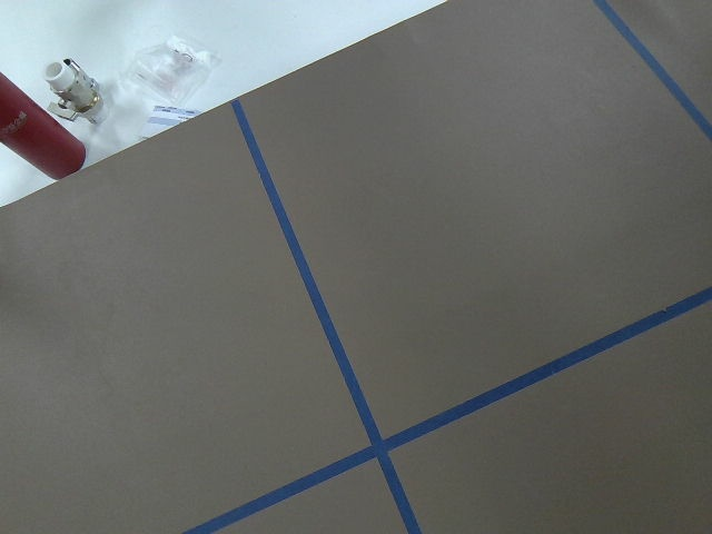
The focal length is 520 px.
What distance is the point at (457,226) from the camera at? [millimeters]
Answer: 498 mm
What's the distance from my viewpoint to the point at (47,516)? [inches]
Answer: 18.5 in
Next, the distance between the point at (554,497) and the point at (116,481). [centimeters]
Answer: 38.3 cm
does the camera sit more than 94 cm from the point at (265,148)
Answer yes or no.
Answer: no
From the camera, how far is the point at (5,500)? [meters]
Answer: 0.480 m
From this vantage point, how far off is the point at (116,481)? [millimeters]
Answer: 470 mm
